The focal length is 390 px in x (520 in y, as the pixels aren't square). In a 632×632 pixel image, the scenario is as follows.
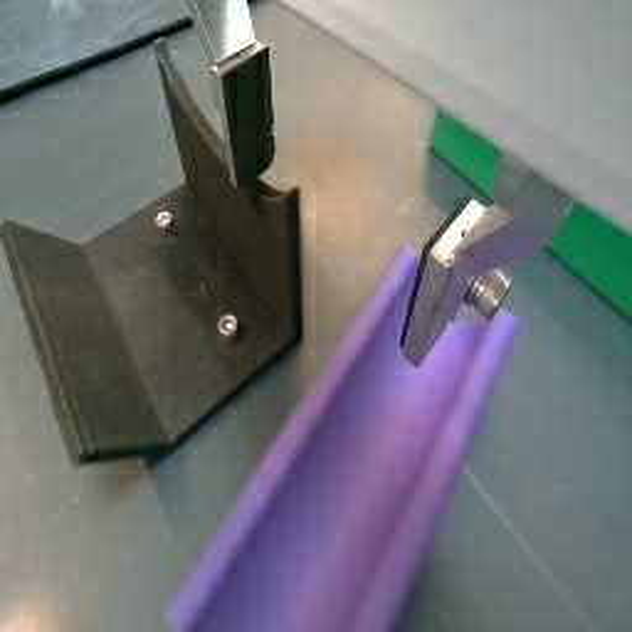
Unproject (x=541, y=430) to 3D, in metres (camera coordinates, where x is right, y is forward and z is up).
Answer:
(0.110, 0.180, -0.041)

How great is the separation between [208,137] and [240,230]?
38mm

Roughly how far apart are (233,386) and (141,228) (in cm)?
10.5

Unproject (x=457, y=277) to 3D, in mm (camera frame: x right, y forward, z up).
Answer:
(44, 113, 8)

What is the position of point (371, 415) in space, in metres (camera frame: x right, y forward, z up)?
(0.027, 0.167, -0.033)

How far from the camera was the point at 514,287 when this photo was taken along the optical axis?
220 mm

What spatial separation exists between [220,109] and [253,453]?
11.2 cm

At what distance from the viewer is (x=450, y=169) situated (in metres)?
0.269

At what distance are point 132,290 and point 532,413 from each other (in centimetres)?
21.2

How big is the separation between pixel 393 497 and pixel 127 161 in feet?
0.815

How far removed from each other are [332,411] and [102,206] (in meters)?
0.197

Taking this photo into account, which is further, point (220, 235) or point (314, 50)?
point (314, 50)

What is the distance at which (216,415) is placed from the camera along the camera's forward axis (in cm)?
18.5

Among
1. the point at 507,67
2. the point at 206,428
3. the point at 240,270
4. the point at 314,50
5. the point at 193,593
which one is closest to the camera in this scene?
the point at 507,67

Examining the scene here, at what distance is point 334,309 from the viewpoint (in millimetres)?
214

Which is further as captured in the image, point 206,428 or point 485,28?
point 206,428

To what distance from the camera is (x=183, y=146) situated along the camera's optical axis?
0.227 m

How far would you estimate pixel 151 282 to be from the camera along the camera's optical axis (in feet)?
0.704

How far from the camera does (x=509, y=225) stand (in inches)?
3.68

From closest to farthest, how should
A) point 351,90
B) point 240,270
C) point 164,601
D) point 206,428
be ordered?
point 164,601 → point 206,428 → point 240,270 → point 351,90

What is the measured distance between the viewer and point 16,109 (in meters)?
0.307

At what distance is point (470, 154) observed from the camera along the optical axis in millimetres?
254

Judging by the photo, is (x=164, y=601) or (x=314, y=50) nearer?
(x=164, y=601)
